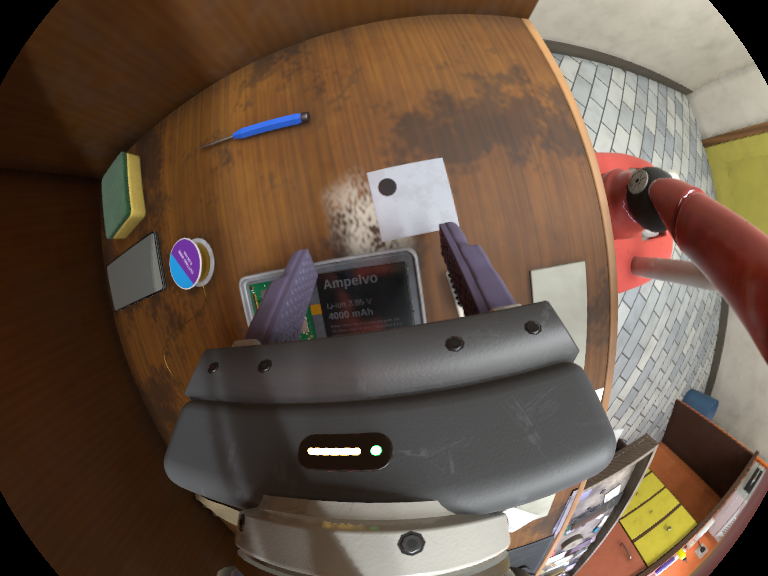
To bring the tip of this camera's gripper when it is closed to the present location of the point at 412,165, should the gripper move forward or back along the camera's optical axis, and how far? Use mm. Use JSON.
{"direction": "forward", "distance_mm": 33}

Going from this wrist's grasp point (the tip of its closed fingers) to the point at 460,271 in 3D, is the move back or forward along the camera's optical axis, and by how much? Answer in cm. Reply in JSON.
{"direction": "back", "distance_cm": 4.6}

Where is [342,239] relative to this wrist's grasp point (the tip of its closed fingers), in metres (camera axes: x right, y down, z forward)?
(-0.027, -0.015, 0.047)

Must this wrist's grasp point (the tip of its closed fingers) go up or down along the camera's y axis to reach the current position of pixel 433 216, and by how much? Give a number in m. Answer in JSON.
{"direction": "up", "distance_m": 0.031}

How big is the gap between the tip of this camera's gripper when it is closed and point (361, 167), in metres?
0.08

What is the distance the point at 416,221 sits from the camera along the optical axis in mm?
191

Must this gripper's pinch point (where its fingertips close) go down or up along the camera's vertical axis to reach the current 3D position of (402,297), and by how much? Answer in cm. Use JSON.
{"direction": "down", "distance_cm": 2.9}

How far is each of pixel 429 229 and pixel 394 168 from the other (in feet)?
0.18

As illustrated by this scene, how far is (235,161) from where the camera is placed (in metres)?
0.19

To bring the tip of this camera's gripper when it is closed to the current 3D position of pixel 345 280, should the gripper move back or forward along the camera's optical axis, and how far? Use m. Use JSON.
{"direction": "forward", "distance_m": 0.042}

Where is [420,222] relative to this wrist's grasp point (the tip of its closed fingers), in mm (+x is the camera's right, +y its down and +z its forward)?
(33, -27, 39)

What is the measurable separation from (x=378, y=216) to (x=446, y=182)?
0.06 m

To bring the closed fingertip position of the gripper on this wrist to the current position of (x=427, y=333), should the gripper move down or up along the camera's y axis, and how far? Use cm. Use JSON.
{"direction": "down", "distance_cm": 3.3}

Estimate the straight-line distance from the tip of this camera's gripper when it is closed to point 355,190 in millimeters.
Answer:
68

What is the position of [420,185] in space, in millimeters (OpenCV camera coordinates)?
(28, -77, 186)

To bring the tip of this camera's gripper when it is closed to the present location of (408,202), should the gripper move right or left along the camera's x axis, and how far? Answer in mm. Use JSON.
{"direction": "right", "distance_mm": 24}

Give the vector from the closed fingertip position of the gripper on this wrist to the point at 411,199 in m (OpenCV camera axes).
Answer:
(0.026, -0.044, 0.037)

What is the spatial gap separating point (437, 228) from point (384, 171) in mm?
60

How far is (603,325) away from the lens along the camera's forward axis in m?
0.19

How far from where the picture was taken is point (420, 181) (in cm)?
18.6
